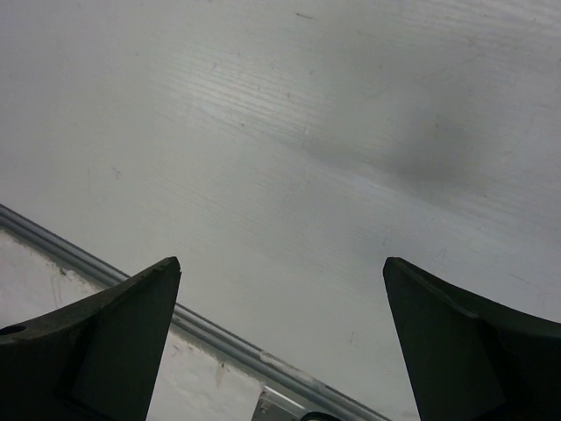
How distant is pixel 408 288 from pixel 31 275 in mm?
478

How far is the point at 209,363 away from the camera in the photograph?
35.2cm

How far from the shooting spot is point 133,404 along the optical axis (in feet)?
0.34

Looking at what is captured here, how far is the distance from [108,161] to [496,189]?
0.964 ft

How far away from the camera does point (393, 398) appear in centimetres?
28.1

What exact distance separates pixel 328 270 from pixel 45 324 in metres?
0.20

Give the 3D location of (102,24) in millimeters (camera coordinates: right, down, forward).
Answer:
(-131, -135, 245)

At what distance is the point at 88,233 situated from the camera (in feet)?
1.16

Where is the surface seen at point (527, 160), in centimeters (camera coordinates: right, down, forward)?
(12.6, -2.7, 17.7)

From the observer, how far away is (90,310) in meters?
0.09

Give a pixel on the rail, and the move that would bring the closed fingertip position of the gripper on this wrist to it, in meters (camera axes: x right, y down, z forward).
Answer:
[220, 333], offset (-0.061, 0.095, 0.187)

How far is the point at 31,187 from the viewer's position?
14.18 inches

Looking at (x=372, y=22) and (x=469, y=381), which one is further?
(x=372, y=22)

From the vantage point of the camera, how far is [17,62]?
29.4cm

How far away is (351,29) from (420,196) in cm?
10.2

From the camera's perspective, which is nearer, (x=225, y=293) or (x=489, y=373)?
(x=489, y=373)

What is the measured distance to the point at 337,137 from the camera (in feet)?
0.69

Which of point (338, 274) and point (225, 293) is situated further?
point (225, 293)
